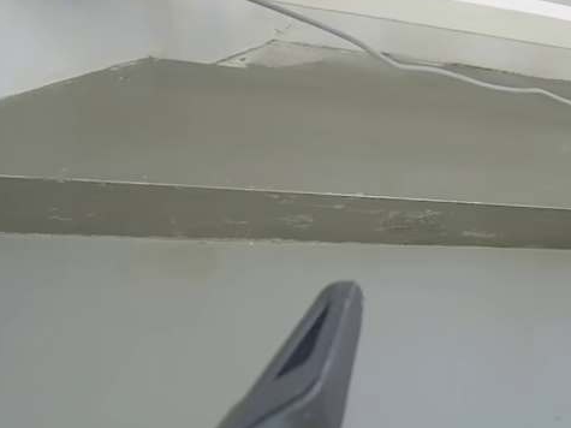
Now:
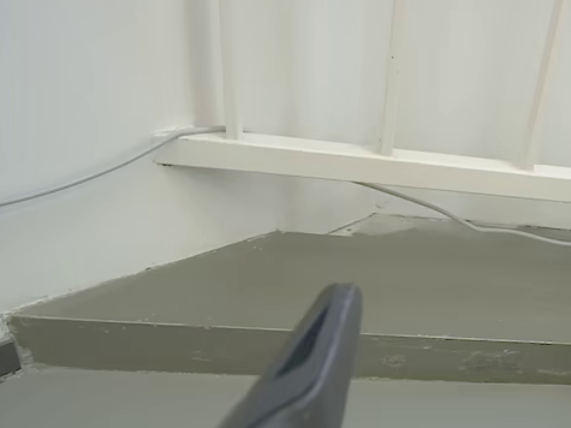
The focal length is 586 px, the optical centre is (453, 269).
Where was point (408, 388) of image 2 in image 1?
[317, 252]
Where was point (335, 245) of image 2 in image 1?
[226, 79]
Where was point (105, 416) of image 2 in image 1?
out of view
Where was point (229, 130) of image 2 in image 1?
out of view
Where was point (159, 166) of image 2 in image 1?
out of view
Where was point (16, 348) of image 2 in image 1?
out of view
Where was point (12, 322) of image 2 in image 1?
out of view
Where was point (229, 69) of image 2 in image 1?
out of view
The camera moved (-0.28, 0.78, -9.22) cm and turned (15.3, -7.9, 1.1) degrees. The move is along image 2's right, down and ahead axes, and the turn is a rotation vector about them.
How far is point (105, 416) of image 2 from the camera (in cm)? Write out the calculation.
Match in image 1: out of view, so can't triangulate
Depth by eye ≈ 65.5 cm
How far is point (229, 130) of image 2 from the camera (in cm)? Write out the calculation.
Match in image 1: out of view, so can't triangulate
Depth by eye ≈ 71.8 cm
